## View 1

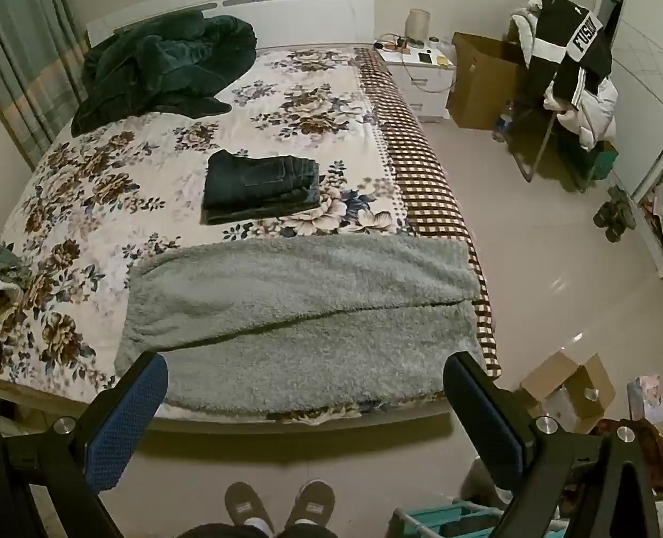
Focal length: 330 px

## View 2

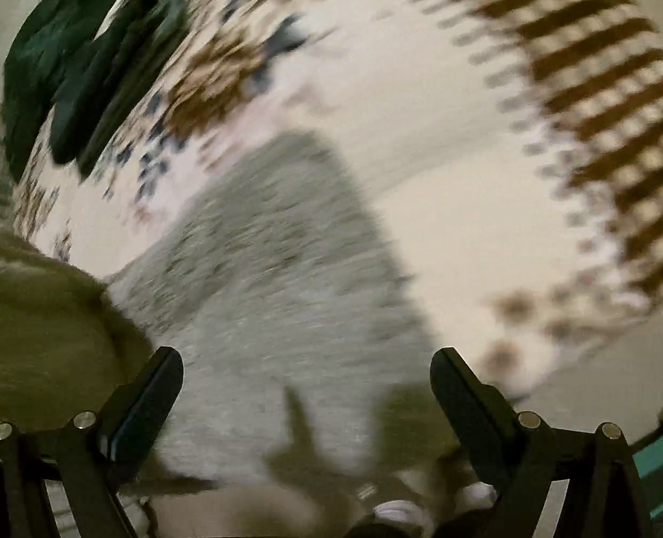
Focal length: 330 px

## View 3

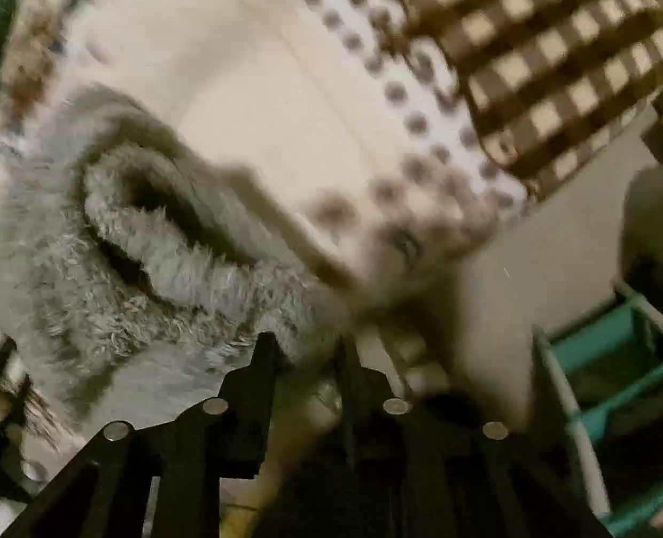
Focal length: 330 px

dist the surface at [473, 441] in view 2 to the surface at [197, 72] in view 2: 0.4 m
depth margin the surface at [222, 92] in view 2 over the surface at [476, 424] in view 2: 0.2 m
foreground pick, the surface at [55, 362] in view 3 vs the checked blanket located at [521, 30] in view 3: the checked blanket located at [521, 30] in view 3
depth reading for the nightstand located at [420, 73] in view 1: 1.9 m
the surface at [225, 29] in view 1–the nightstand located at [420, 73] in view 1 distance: 1.3 m
